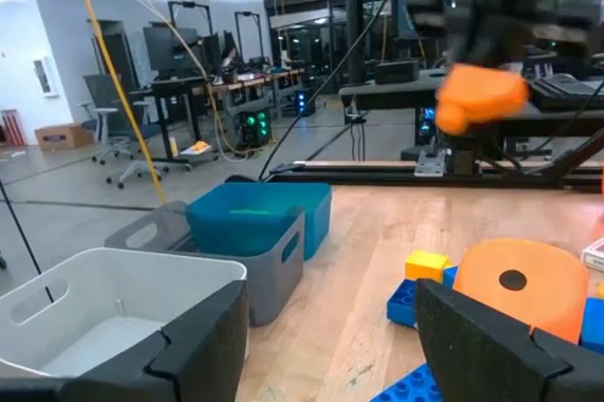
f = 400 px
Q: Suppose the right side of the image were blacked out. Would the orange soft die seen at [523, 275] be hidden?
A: Yes
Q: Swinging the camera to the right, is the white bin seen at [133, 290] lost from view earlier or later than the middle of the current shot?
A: Earlier
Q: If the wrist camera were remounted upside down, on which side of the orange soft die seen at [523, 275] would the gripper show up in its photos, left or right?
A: Right
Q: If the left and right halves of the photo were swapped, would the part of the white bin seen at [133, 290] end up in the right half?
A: Yes
